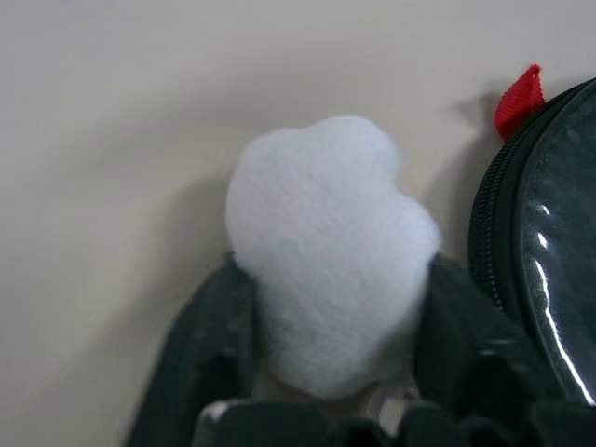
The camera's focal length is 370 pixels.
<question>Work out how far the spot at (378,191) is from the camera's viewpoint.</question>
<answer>8.2 cm</answer>
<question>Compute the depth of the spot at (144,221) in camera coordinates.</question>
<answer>10.9 cm</answer>
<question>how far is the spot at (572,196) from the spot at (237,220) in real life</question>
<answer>10.3 cm</answer>
